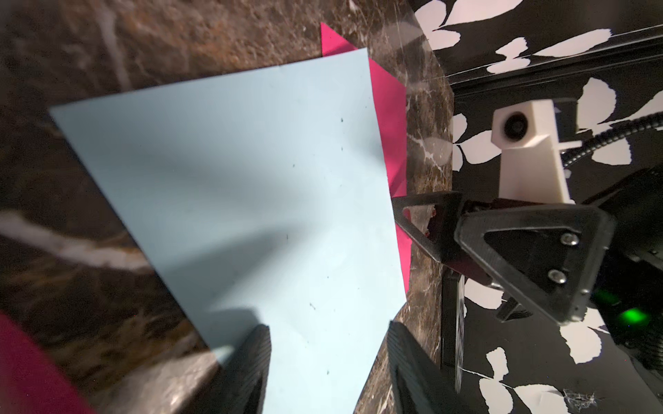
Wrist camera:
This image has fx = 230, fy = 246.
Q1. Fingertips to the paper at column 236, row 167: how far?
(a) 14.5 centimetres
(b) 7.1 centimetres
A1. (b)

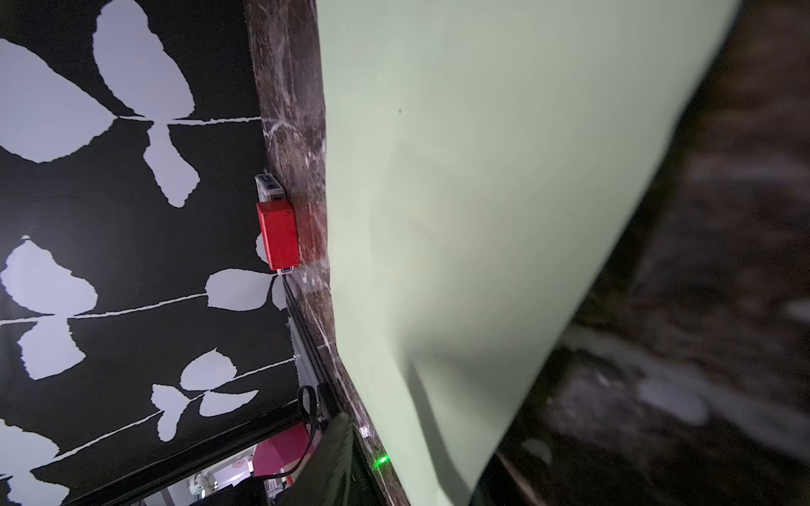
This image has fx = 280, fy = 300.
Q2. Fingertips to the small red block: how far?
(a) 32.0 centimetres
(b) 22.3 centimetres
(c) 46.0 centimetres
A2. (b)

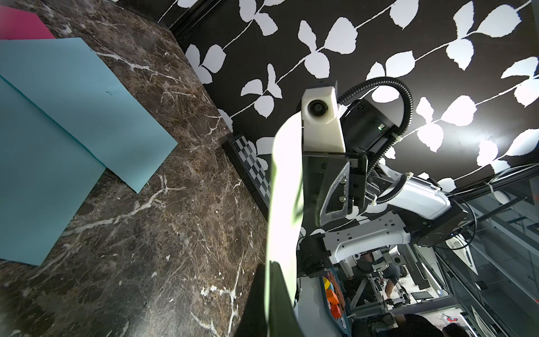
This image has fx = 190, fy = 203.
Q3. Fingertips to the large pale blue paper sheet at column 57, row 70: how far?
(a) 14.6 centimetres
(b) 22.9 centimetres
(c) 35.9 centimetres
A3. (c)

